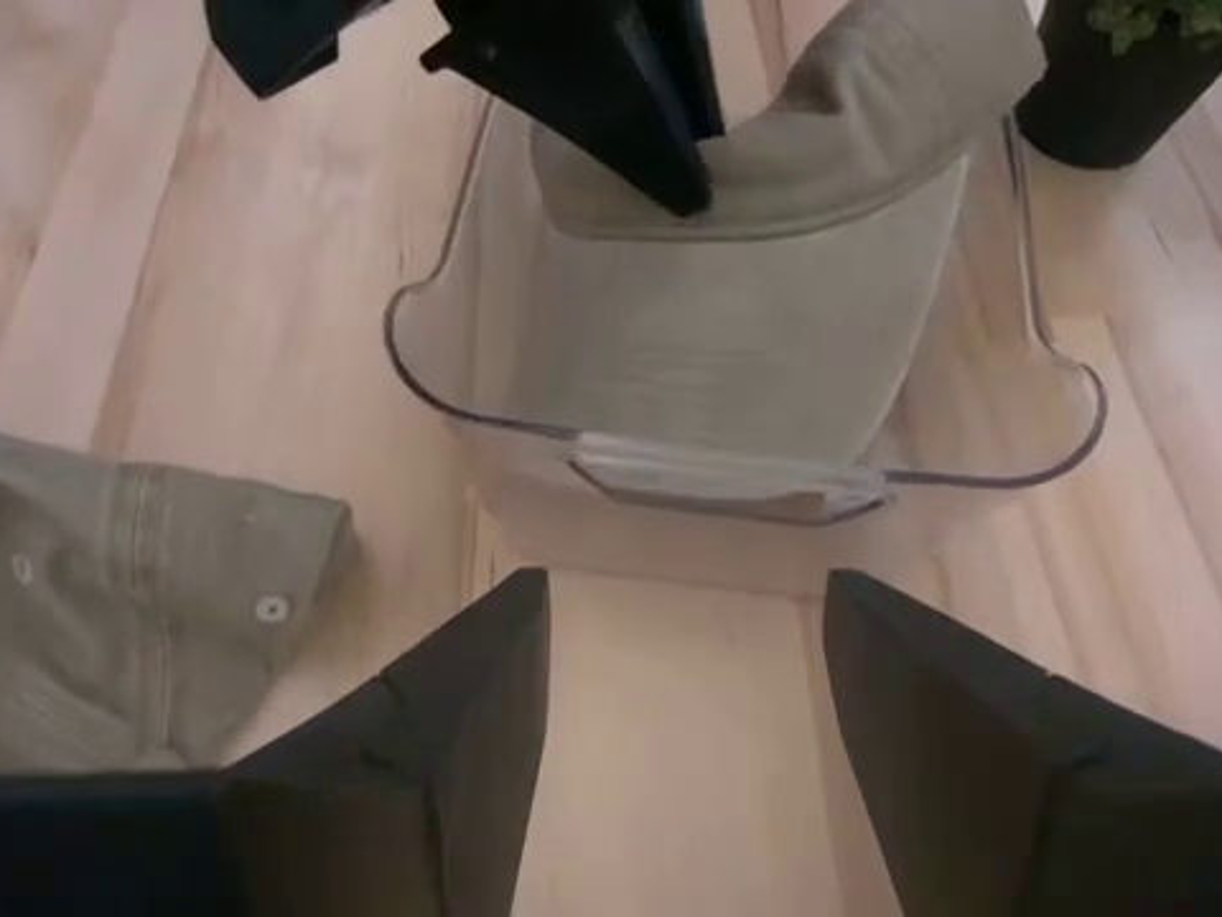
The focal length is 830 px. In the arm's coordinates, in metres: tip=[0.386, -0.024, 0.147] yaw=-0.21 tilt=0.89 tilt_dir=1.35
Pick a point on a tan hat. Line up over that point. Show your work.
Tan hat: pixel (59, 594)
Going straight down, the gripper lands at: (655, 795)
Offset right in the picture ≈ -0.171 m
Offset up in the picture ≈ 0.047 m
Picture right, in the arm's axes = (cos(yaw), sin(yaw)) = (cos(-0.21), sin(-0.21)) = (0.978, -0.208)
Picture up, in the arm's axes = (-sin(yaw), cos(yaw)) = (0.208, 0.978)
Move = offset right * picture right + offset up * picture up = -0.171 * (0.978, -0.208) + 0.047 * (0.208, 0.978) = (-0.157, 0.082) m
Target = tip + move = (0.386, -0.024) + (-0.157, 0.082) = (0.229, 0.058) m
Distance to move = sqrt((-0.157)^2 + 0.082^2) = 0.177 m
Already lined up (within 0.02 m)? 0.177 >= 0.02, so no
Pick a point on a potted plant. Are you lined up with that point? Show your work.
Potted plant: pixel (1113, 36)
Going straight down, the gripper lands at: (655, 795)
Offset right in the picture ≈ 0.158 m
Offset up in the picture ≈ 0.227 m
Picture right, in the arm's axes = (cos(yaw), sin(yaw)) = (cos(-0.21), sin(-0.21)) = (0.978, -0.208)
Picture up, in the arm's axes = (-sin(yaw), cos(yaw)) = (0.208, 0.978)
Move = offset right * picture right + offset up * picture up = 0.158 * (0.978, -0.208) + 0.227 * (0.208, 0.978) = (0.202, 0.189) m
Target = tip + move = (0.386, -0.024) + (0.202, 0.189) = (0.588, 0.165) m
Distance to move = sqrt(0.202^2 + 0.189^2) = 0.277 m
Lined up (within 0.02 m)? 0.277 >= 0.02, so no
